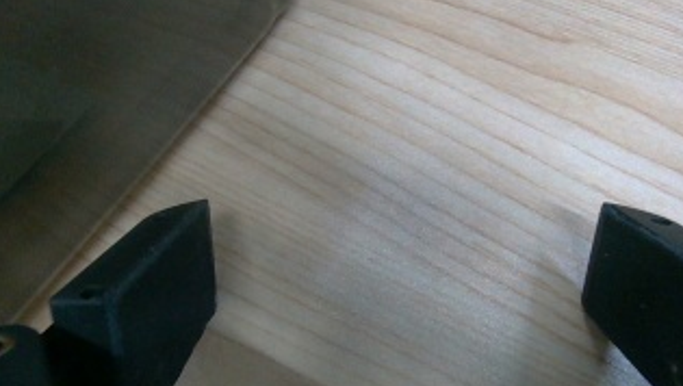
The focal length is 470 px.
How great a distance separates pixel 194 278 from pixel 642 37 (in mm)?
140

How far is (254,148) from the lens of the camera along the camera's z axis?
120mm

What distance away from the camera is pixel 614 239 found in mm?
80

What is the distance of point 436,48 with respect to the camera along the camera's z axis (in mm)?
136

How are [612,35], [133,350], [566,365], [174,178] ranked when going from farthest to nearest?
[612,35]
[174,178]
[566,365]
[133,350]

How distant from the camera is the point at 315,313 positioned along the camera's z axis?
0.099m

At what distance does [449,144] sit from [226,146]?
0.186 feet

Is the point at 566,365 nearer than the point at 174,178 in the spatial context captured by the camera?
Yes

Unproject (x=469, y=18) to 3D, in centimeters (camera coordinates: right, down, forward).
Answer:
(3.9, -5.2, 14.2)

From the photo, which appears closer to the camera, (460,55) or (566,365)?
(566,365)

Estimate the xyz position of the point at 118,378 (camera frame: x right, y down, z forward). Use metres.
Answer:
(-0.029, 0.024, 0.061)

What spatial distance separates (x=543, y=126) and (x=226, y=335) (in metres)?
0.093

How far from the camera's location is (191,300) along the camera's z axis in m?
0.080

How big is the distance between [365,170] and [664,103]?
83 millimetres

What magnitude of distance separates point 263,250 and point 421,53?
73 millimetres

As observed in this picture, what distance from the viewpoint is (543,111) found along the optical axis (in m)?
0.124

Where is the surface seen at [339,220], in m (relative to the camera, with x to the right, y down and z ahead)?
(0.000, 0.006, 0.110)

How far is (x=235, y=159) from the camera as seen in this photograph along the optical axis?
4.69 inches

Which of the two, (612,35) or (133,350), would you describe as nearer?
(133,350)

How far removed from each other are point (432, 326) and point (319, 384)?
0.026 m

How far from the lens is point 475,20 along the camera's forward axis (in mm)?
141

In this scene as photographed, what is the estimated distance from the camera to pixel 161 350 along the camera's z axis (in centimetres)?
7.0

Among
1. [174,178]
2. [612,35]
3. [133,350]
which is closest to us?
[133,350]
